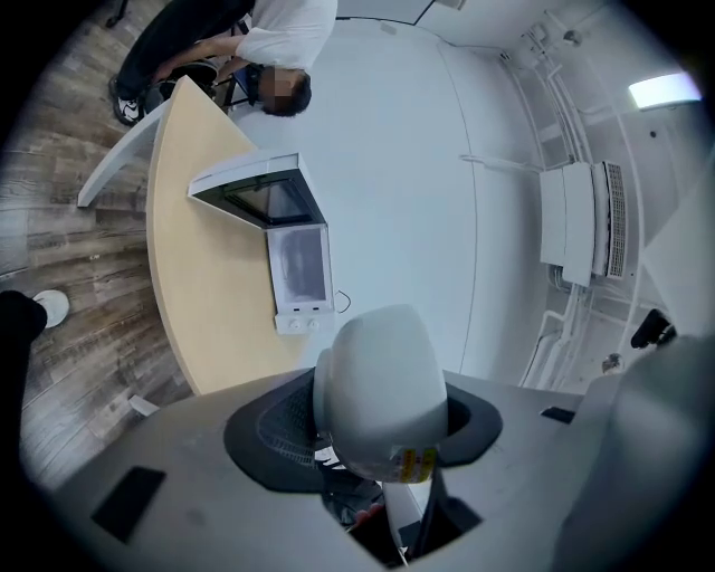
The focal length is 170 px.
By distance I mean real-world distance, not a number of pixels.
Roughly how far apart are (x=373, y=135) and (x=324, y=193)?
54.1cm

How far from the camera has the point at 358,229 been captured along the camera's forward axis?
3.557ft

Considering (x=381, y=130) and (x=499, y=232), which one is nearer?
(x=381, y=130)

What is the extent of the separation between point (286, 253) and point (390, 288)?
0.80m

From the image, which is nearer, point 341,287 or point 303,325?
point 303,325

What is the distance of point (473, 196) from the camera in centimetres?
107.1

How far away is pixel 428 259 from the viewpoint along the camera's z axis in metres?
1.17

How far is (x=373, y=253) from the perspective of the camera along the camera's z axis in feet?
3.71

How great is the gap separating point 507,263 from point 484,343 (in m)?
0.82

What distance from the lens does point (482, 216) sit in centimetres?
111.5

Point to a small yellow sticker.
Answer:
(416, 460)

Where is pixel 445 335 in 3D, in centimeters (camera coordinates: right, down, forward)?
(75.9, 44.5, 134.7)

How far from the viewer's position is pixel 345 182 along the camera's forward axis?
1.00 metres

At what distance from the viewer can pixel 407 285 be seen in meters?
1.21

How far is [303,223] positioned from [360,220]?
600 mm

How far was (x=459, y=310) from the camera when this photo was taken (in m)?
1.30

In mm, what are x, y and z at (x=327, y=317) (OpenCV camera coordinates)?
(-109, 119, 595)

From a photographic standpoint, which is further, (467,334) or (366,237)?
(467,334)
